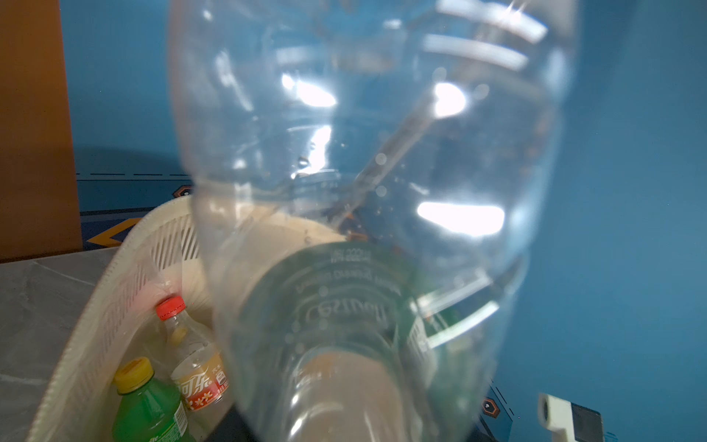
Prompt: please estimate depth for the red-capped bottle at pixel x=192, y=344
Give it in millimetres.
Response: 320 millimetres

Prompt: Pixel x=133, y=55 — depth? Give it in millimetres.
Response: 256 millimetres

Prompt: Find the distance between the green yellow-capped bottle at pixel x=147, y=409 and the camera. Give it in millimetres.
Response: 263 millimetres

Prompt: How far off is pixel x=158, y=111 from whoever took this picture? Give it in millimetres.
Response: 312 millimetres

